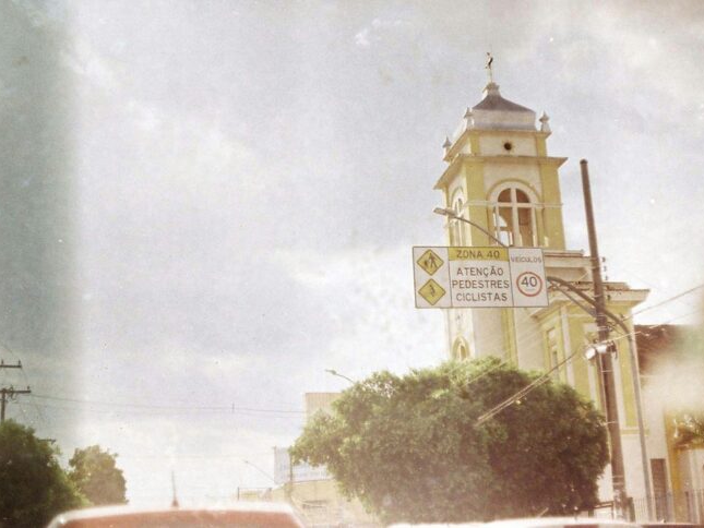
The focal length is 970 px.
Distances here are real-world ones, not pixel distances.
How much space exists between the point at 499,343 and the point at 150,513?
154 feet

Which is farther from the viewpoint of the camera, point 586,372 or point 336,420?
point 586,372

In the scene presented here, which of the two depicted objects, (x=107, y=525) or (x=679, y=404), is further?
(x=679, y=404)

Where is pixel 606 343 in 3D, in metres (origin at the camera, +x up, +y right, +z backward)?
(-1.56, 5.02, -19.16)

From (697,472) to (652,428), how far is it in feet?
8.52

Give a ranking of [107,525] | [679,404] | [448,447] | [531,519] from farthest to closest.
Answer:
[679,404] > [448,447] > [531,519] > [107,525]

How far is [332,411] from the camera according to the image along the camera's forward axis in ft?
120

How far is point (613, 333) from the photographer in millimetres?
43911

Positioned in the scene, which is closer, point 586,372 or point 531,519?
point 531,519

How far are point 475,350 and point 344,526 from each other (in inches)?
1768

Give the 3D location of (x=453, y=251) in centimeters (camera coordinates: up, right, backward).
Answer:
(25, 204, -1952)

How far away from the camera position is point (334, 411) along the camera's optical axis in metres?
35.8

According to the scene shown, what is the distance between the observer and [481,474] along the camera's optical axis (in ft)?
107

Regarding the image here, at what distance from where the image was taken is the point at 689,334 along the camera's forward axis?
32686 mm

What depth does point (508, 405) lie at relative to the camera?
1374 inches

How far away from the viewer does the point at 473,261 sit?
775 inches

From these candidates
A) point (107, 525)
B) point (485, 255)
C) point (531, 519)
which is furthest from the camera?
point (485, 255)

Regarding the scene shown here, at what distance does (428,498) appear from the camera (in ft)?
107

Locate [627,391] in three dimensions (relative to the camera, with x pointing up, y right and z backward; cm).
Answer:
(-571, 1235, -4360)

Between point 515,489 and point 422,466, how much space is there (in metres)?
3.72

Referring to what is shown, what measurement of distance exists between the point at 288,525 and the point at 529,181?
4920 centimetres

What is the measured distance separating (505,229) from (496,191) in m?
2.10

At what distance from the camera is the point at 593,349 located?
19.8 meters
